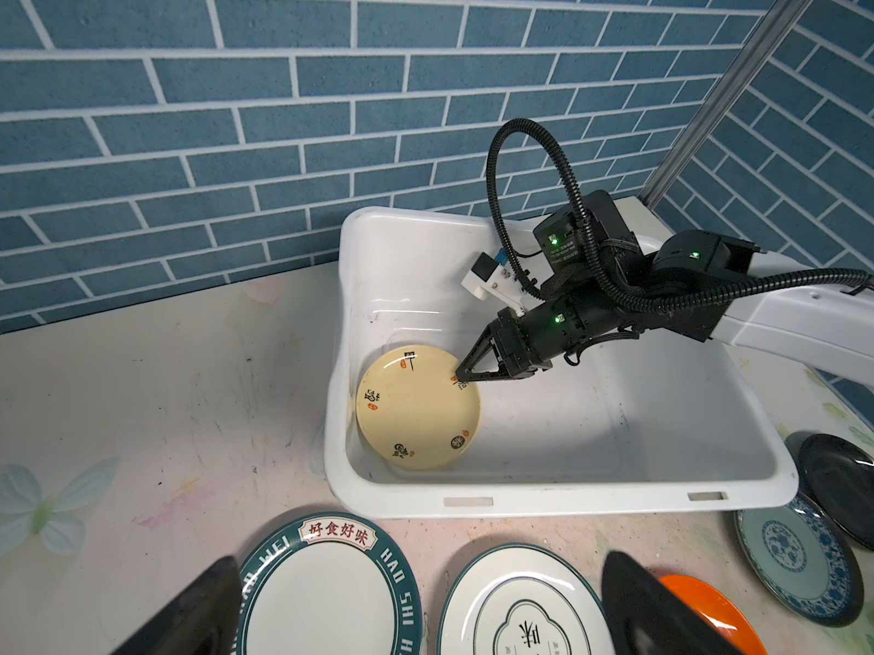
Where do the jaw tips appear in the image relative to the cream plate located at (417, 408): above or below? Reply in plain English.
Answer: In the image, the jaw tips are below the cream plate located at (417, 408).
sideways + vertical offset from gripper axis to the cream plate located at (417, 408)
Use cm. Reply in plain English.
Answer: Move 0.3cm right and 17.1cm down.
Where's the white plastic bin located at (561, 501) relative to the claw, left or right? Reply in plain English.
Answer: right
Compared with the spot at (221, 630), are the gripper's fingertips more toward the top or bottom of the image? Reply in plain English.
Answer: The gripper's fingertips are closer to the top edge than the spot at (221, 630).
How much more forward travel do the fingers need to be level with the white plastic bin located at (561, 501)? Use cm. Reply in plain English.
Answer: 14.7cm more.
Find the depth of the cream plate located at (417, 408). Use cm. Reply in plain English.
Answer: Roughly 45.8cm from the viewpoint.
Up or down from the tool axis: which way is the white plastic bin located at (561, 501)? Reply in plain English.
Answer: The gripper should go down.
